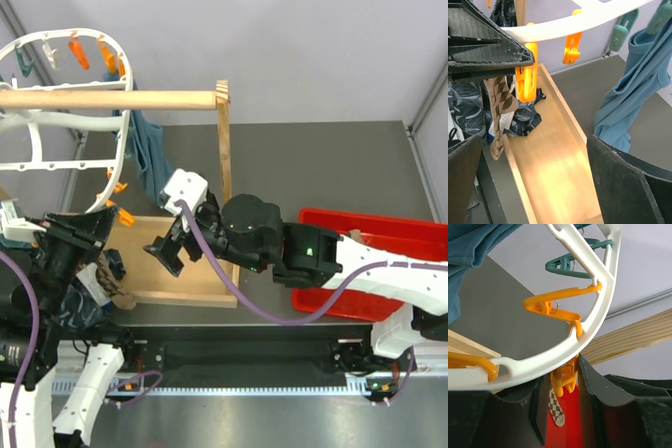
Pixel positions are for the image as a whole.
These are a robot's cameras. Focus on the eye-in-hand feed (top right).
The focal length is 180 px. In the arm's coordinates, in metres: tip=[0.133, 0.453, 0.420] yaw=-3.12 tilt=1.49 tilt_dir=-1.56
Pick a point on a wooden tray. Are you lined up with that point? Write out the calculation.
Wooden tray: at (552, 158)
Going straight down, the gripper lands at: (524, 206)
Gap right in the picture ≈ 0.080 m
Gap up in the picture ≈ 0.139 m
Picture right, in the arm's axes = (cos(yaw), sin(yaw)) = (cos(-3.12), sin(-3.12)) = (-1.000, -0.022)
Picture up, in the arm's axes = (-sin(yaw), cos(yaw)) = (0.022, -1.000)
Move = gap right × picture right + gap up × picture up = 0.080 × (-1.000, -0.022) + 0.139 × (0.022, -1.000) = (-0.077, -0.141) m
New position = tip + move = (0.133, 0.453) + (-0.077, -0.141) = (0.056, 0.312) m
Distance to move = √((-0.077)² + (-0.141)²) = 0.161 m
Lined up (within 0.02 m)? 0.161 ≥ 0.02, so no
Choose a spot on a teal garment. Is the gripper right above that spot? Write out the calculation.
Teal garment: at (636, 79)
Going straight down, the gripper lands at: (524, 206)
Gap right in the picture ≈ 0.224 m
Gap up in the picture ≈ 0.211 m
Picture right, in the arm's axes = (cos(yaw), sin(yaw)) = (cos(-3.12), sin(-3.12)) = (-1.000, -0.022)
Picture up, in the arm's axes = (-sin(yaw), cos(yaw)) = (0.022, -1.000)
Move = gap right × picture right + gap up × picture up = 0.224 × (-1.000, -0.022) + 0.211 × (0.022, -1.000) = (-0.219, -0.216) m
New position = tip + move = (0.133, 0.453) + (-0.219, -0.216) = (-0.086, 0.237) m
Distance to move = √((-0.219)² + (-0.216)²) = 0.308 m
Lined up (within 0.02 m)? 0.308 ≥ 0.02, so no
